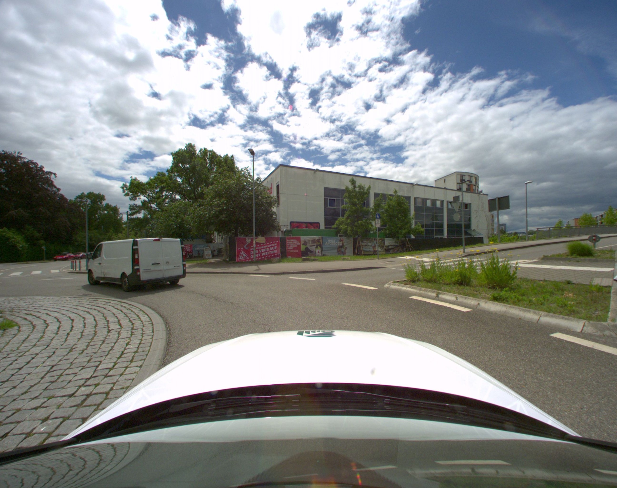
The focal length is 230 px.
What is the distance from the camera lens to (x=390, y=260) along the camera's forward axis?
15.4 meters

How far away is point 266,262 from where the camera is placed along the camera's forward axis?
16.8 m

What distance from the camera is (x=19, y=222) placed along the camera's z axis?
48.3 m

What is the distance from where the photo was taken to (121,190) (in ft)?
101

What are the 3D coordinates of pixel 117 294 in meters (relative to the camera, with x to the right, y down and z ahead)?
(-6.80, 1.79, 8.05)

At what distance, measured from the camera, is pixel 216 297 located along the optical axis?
23.2 feet

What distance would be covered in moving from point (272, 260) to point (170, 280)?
28.8 ft

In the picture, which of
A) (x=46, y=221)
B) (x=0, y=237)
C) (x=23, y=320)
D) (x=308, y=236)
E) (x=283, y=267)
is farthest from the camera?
(x=46, y=221)

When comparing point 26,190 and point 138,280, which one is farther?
point 26,190

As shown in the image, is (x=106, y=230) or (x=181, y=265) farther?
(x=106, y=230)

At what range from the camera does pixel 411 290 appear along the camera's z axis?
6670 millimetres

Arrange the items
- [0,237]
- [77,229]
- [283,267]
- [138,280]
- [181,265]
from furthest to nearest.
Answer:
1. [77,229]
2. [0,237]
3. [283,267]
4. [181,265]
5. [138,280]

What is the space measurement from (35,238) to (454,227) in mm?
76569

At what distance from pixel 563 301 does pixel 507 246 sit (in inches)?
700

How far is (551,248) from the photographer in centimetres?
1668

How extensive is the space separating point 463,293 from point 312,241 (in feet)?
51.3

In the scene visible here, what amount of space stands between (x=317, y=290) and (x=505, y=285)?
17.1 ft

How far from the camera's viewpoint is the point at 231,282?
9.98 metres

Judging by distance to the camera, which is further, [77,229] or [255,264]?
[77,229]

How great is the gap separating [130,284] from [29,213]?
60.6 m

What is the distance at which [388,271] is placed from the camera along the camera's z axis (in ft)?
36.4

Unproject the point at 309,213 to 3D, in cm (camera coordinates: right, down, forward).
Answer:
(-42, -338, 2755)

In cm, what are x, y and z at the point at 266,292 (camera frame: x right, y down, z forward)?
(-149, 160, 746)
